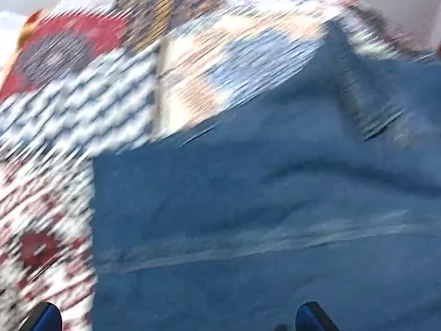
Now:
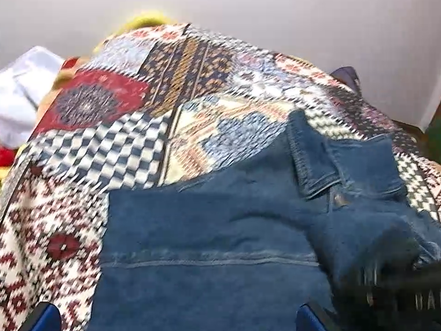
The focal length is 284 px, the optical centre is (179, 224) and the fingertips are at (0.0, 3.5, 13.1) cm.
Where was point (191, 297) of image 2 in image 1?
[225, 307]
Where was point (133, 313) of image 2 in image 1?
out of view
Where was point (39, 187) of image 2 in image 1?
out of view
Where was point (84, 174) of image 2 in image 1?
[53, 143]
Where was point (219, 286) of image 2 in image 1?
[263, 286]
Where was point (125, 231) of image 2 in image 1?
[121, 214]
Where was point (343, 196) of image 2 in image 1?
[407, 133]
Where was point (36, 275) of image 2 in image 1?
[10, 297]
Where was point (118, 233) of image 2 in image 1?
[111, 217]
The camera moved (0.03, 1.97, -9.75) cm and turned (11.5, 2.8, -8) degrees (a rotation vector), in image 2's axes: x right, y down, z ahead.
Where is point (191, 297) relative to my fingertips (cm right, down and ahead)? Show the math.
Same point in image 1: (225, 307)
Lens distortion: small
Without the rotation = (225, 307) rotated by (-11.5, -2.8, 8) degrees = (197, 378)
Disparity in y = 378 - 297 = 81 px
Pixels from centre = 378 - 224 = 154 px
Depth = (focal length · move down - pixels from centre · move ahead) / disparity = (284 · 1.97 - 154 · (-9.75)) / 81 = (559.48 - (-1501.5)) / 81 = 2060.98 / 81 = 25.4 cm
Right of the camera ≈ 1.2 cm
Down from the camera ≈ 6.7 cm
Offset = (right, down, depth) - fingertips = (1.2, 6.7, 25.4) - (0.0, 3.5, 13.1) = (1.2, 3.2, 12.3) cm
Between the fingers? no
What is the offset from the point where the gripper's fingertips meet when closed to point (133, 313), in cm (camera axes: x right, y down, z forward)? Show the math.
Same point in image 1: out of view, so can't triangulate
Depth ≈ 25.0 cm
Right of the camera ≈ -4.2 cm
Down from the camera ≈ 8.2 cm
Offset = (right, down, depth) - fingertips = (-4.2, 8.2, 25.0) - (0.0, 3.5, 13.1) = (-4.2, 4.7, 11.9) cm
Between the fingers? no
